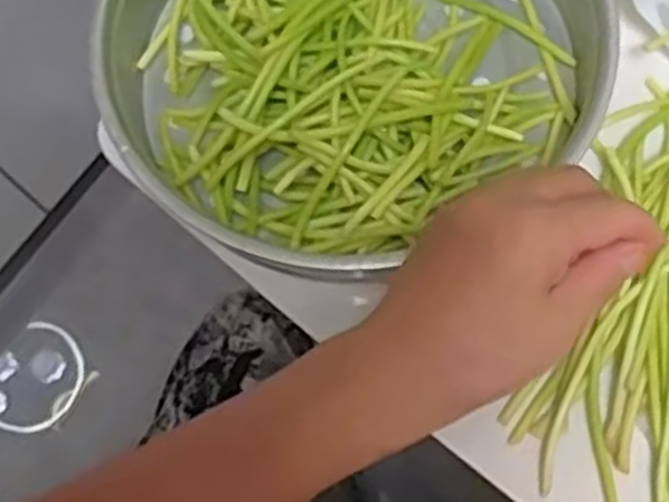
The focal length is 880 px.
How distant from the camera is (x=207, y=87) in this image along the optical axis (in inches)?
19.34

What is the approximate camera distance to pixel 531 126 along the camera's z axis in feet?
1.532

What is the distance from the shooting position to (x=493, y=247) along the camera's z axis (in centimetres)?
31.7

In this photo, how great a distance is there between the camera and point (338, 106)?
43.8 cm

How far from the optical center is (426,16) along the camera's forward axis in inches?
19.52

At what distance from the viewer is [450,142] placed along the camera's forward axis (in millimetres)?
445

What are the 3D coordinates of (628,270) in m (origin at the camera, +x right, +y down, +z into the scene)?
(0.117, 0.007, 0.344)

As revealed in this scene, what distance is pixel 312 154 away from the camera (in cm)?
43.3

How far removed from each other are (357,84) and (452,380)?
0.588 feet

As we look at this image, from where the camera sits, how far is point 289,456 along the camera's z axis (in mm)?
328

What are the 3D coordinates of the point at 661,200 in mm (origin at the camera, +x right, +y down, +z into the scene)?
(167, -26, 434)

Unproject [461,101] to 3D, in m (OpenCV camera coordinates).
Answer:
(0.066, -0.078, 0.446)

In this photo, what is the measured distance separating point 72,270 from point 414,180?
0.943 metres

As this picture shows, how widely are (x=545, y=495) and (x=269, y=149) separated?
220 millimetres

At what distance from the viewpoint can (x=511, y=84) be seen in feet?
1.546
